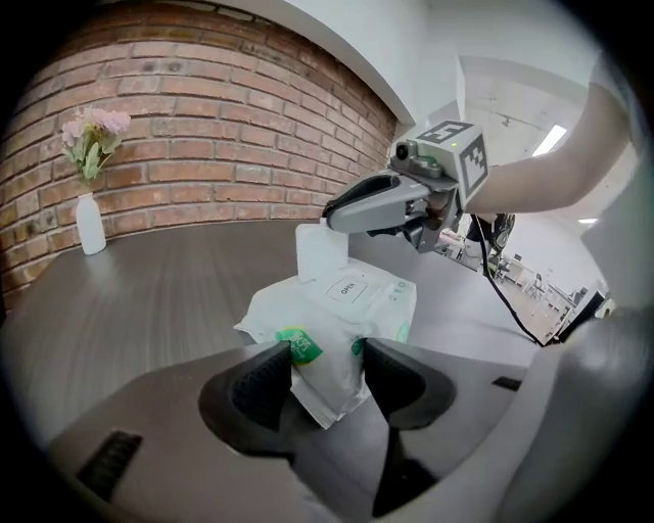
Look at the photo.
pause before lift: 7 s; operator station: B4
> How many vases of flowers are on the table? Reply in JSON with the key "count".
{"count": 1}
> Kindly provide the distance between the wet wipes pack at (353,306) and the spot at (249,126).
roughly 54.9 cm
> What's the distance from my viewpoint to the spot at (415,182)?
roughly 13.4 cm
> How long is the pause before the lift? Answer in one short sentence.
The pause before the lift is 7 s.
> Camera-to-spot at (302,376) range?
roughly 8.6 cm
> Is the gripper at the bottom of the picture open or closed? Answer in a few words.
Open, around the pack
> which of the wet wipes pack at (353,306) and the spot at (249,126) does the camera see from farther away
the spot at (249,126)
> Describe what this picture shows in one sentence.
A gripper's black fingers are around a white pack of wipes on a dark table while a second hand-held gripper reaches for its top, with a vase of flowers and a brick wall behind.
